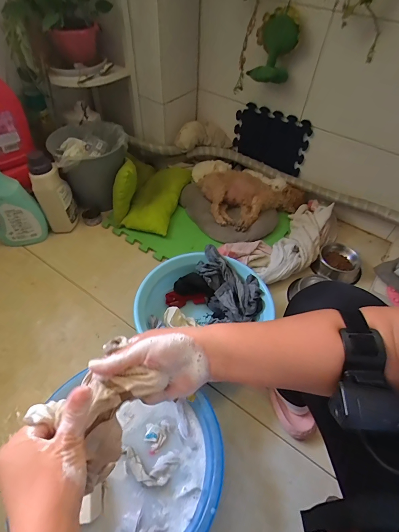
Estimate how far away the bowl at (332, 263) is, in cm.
97.9
